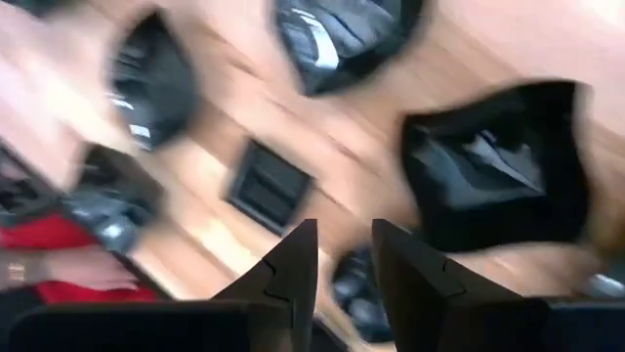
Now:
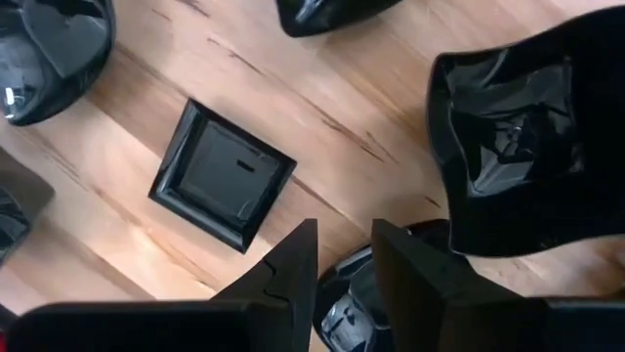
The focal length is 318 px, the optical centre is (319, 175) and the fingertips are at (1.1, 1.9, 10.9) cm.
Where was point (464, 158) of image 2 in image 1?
[435, 184]
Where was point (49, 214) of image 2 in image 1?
[164, 207]
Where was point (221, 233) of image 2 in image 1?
[269, 224]
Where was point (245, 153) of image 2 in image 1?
[283, 171]
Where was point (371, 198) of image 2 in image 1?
[373, 204]
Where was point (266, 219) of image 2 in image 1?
[297, 216]
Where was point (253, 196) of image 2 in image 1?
[288, 200]
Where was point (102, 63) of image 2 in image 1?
[192, 111]
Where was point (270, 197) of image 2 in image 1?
[298, 201]
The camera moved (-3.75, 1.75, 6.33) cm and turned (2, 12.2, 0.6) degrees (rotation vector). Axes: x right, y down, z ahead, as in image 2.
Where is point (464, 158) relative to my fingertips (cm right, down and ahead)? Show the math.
Same point in image 1: (435, 184)
Lens distortion: small
With the camera's turn undone = (435, 184) rotated by (-2, -12.2, -0.6) degrees = (363, 194)
Shift in x = 363 - 464 = -101 px
Pixels from centre = 363 - 319 = 44 px
Depth = (focal length × move right - pixels from centre × move ahead) / shift = (318 × (-3.75) - 44 × 6.33) / (-101) = (-1192.5 - 278.52) / (-101) = -1471.02 / (-101) = 14.6 cm
Right of the camera = (x - centre x) × depth / focal length = (464 - 319) × 14.6 / 318 = 6.7 cm
Down from the camera = (y - centre y) × depth / focal length = (158 - 175) × 14.6 / 318 = -0.8 cm
Offset = (right, down, depth) - fingertips = (6.7, -0.8, 14.6) - (1.1, 1.9, 10.9) = (5.6, -2.7, 3.7) cm
Between the fingers? no
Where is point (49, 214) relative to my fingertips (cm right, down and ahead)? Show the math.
Same point in image 1: (164, 207)
Lens distortion: small, but there's too little parallax to triangulate reliably
Depth ≈ 21.1 cm
Right of the camera ≈ -18.2 cm
Down from the camera ≈ 2.6 cm
Offset = (right, down, depth) - fingertips = (-18.2, 2.6, 21.1) - (1.1, 1.9, 10.9) = (-19.3, 0.7, 10.2) cm
Between the fingers? no
